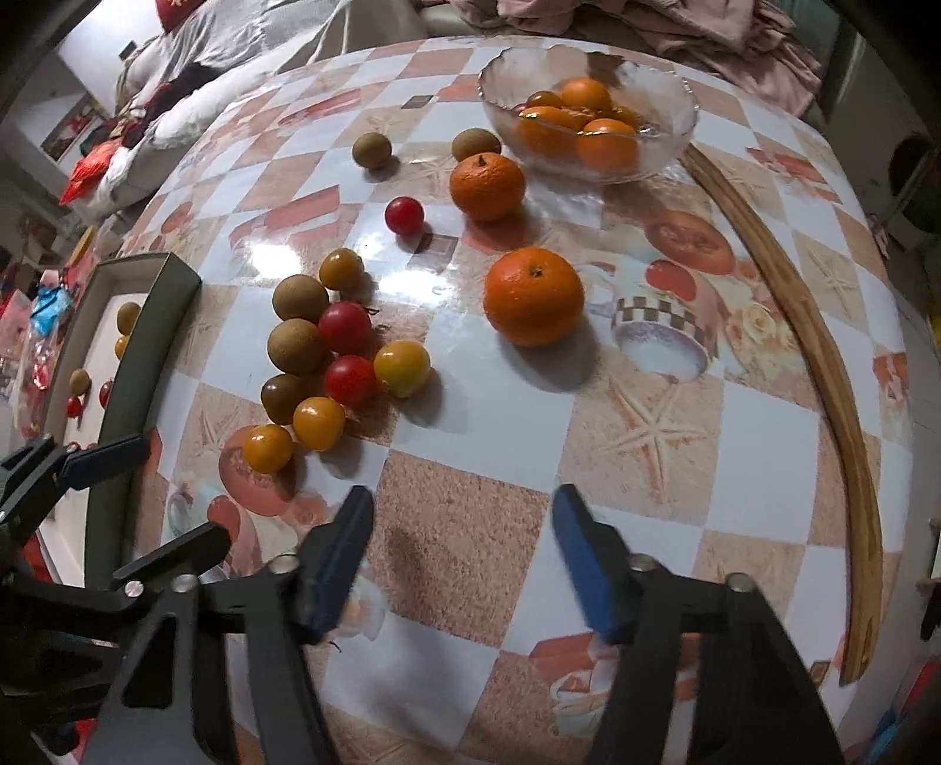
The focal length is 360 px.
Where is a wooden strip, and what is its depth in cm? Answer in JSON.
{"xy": [733, 205], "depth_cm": 13.5}
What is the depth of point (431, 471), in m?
0.136
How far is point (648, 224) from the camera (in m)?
0.150
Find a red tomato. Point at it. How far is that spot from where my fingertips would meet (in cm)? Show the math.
Where the fingertips would meet: at (464, 501), depth ≈ 12.9 cm
Red tomato: at (344, 325), depth ≈ 14.0 cm
Forward = object depth - fingertip depth = 14.0 - 12.9 = 1.1 cm
Right of the fingertips ≈ -4.9 cm
Down from the fingertips ≈ -6.8 cm
Total distance = √(forward² + right² + down²) = √(1.1² + (-4.9)² + (-6.8)²) = 8.5 cm
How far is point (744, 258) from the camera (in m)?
0.136
